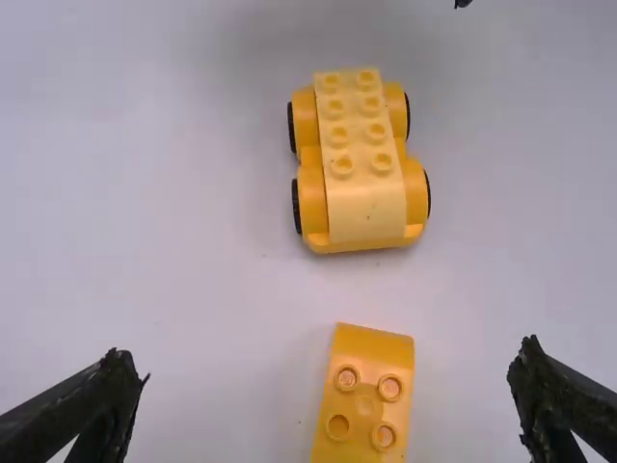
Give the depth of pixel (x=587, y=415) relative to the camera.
Maybe 2.7 inches.
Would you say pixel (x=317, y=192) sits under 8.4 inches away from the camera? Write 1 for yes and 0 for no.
1
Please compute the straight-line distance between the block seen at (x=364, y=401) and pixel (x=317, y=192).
They're about 3.3 inches apart.
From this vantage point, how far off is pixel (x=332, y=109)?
Looks like 6.8 inches.
